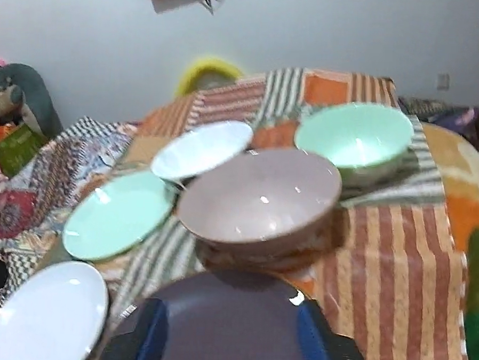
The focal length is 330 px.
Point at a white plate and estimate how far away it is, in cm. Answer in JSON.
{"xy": [205, 147], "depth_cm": 48.1}
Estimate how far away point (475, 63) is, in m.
1.295
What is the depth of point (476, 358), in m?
0.187
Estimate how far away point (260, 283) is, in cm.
27.6
